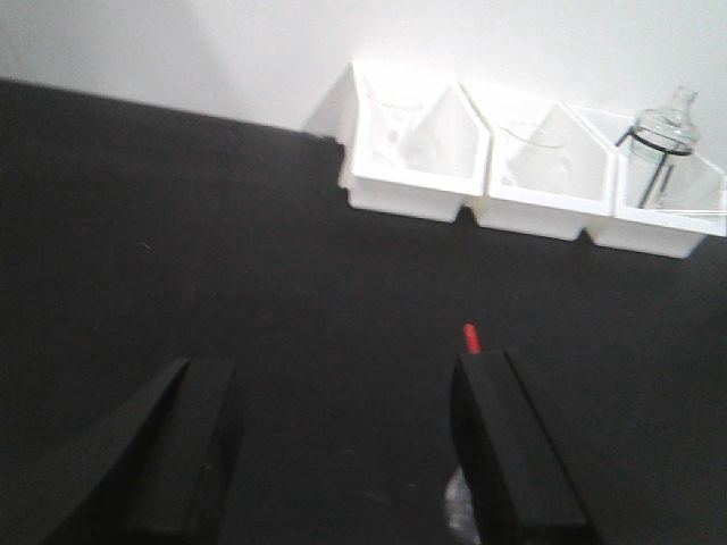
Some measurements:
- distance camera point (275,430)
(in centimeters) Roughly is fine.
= 38
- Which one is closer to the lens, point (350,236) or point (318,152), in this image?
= point (350,236)
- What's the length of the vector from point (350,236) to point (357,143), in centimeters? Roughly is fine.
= 10
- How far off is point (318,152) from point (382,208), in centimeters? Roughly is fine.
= 15
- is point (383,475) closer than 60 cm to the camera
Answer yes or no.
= Yes
